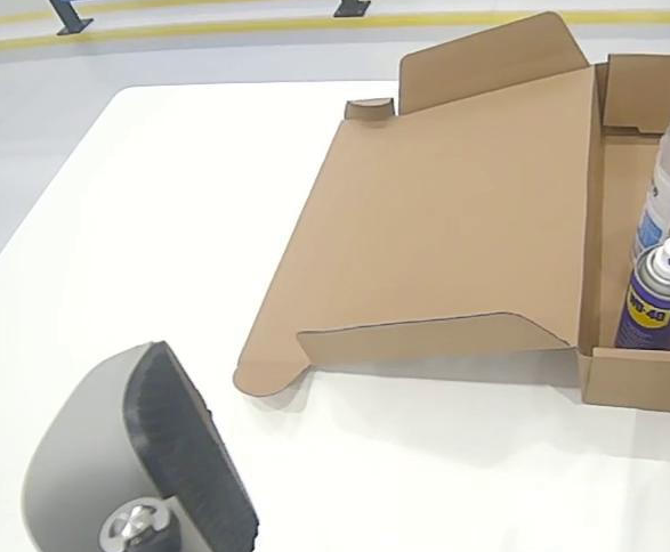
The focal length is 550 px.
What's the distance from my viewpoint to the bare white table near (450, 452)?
Approximately 0.363 m
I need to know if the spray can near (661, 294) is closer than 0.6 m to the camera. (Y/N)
Y
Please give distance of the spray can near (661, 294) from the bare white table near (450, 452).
Approximately 0.175 m
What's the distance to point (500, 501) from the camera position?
Approximately 0.332 m
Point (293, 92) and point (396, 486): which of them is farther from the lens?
Point (293, 92)
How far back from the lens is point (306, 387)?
Approximately 0.432 m
